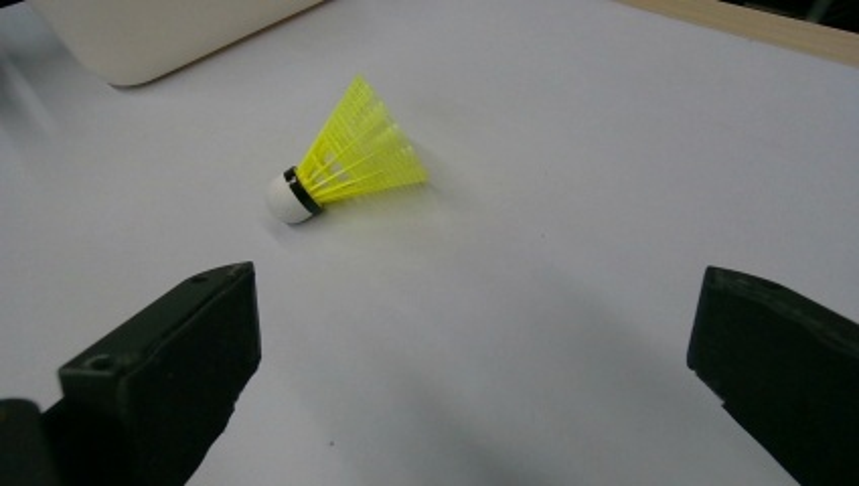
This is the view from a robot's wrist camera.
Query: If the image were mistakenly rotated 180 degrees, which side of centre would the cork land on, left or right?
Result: right
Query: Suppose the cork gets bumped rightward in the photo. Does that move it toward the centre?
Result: yes
